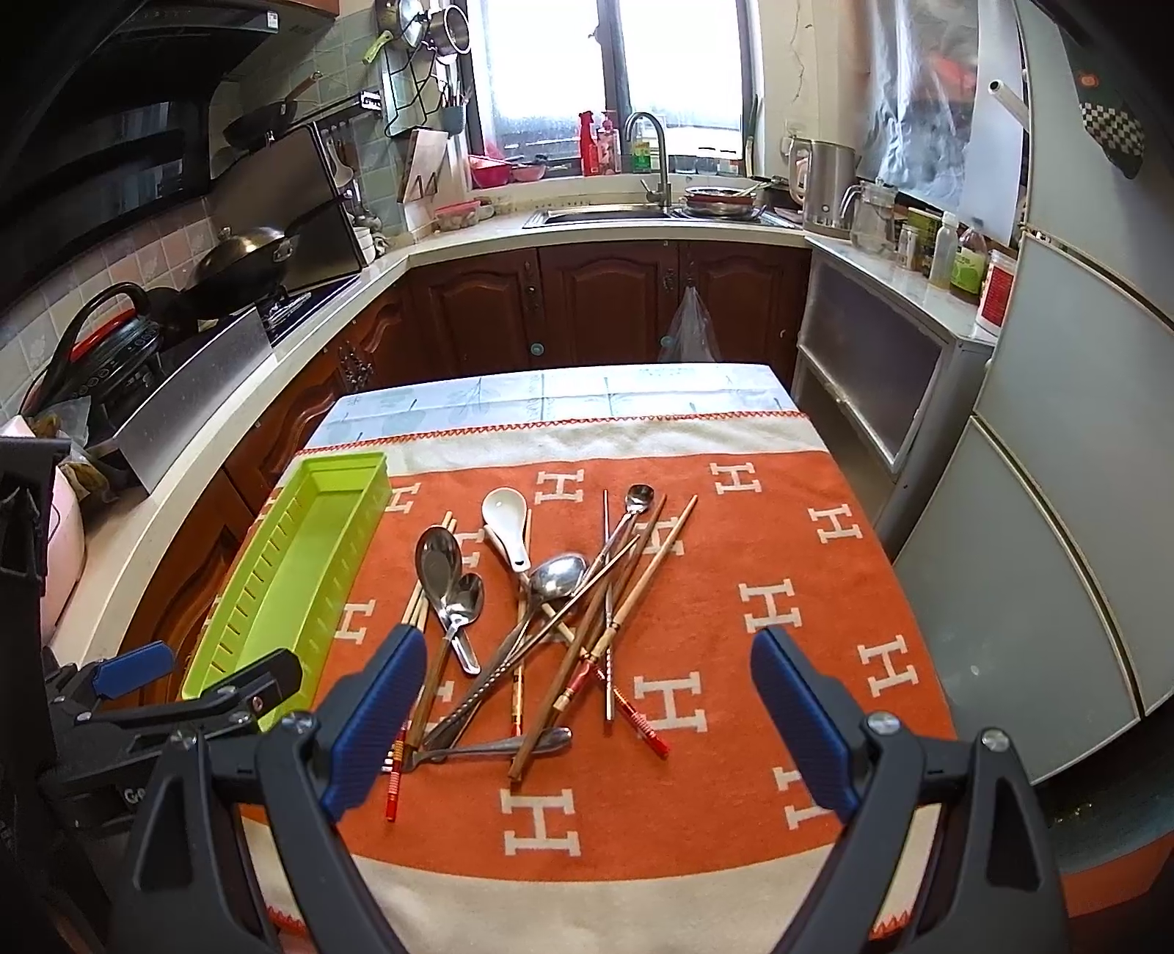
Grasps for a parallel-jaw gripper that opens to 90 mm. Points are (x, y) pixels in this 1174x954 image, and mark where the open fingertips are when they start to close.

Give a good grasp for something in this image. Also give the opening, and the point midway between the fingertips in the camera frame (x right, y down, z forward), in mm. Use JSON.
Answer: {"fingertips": [[476, 548], [537, 540]], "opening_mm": 53, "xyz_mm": [-71, 33, 380]}

